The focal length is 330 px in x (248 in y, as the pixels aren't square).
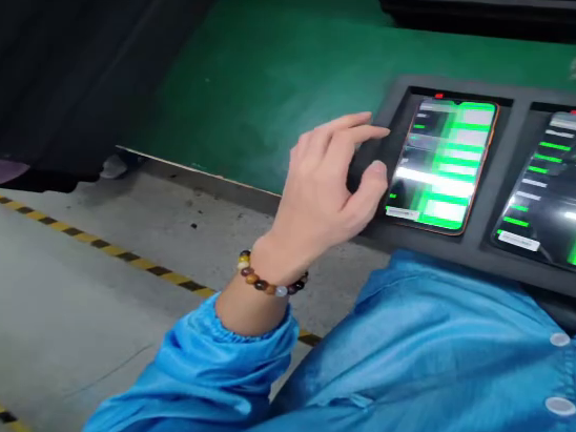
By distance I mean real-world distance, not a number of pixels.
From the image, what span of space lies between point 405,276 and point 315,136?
32.8 centimetres

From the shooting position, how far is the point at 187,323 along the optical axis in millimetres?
352

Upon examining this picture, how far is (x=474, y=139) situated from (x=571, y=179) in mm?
92

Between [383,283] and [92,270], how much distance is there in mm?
1569

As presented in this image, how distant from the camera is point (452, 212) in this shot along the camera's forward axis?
27.0cm

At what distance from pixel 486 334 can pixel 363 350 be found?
0.146m

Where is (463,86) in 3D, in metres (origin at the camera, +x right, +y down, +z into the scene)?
(0.171, -0.168, 0.272)

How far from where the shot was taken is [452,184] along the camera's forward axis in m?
0.269

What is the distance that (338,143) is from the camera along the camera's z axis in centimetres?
24.2

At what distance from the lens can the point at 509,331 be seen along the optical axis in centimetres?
34.9

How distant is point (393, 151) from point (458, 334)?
0.277 meters

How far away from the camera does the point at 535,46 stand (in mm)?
264

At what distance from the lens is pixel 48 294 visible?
1893 mm

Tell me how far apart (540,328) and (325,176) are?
1.108 ft

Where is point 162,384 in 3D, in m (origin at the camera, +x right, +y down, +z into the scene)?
(-0.095, 0.176, 0.337)

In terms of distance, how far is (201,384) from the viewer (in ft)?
1.073

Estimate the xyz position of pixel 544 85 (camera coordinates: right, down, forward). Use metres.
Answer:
(0.244, -0.163, 0.246)

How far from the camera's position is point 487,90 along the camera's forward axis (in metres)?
0.259
